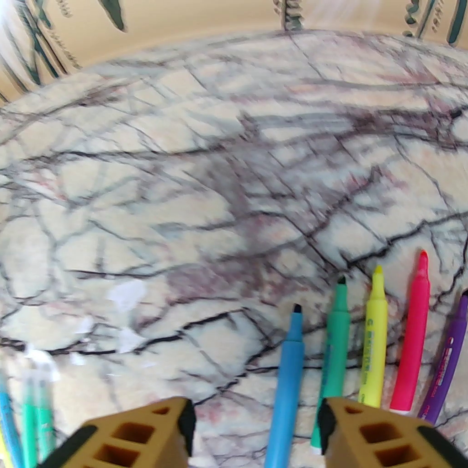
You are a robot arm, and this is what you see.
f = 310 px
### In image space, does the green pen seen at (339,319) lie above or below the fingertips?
above

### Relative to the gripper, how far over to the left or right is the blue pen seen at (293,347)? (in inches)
right 0.8

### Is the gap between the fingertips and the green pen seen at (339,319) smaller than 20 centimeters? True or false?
true

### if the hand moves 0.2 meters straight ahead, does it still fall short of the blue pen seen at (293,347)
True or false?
false

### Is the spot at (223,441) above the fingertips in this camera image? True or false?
false

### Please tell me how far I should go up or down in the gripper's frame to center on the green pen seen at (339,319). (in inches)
down 1.9

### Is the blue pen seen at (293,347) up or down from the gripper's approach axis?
down

